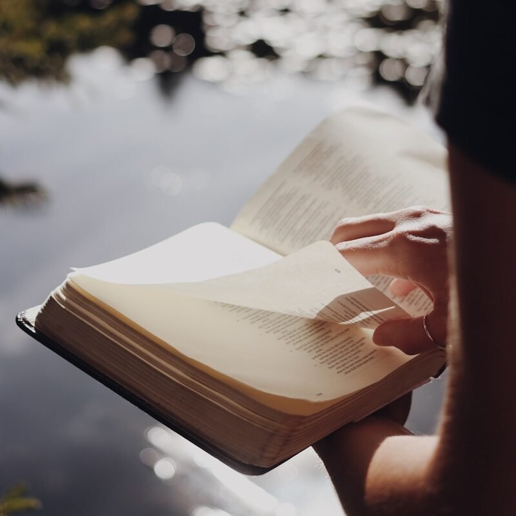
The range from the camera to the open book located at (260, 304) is 658 millimeters.
